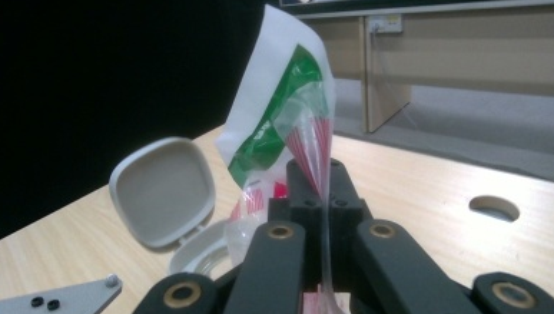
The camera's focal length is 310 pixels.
Question: Need the farther of pixel (302,37) and pixel (201,55) from the camera.
Answer: Pixel (201,55).

Question: Need the farther of pixel (364,306) and pixel (258,135) from the camera.
Answer: Pixel (258,135).

Question: Need the farther of pixel (473,48) and pixel (528,111) from the camera.
Answer: Pixel (528,111).

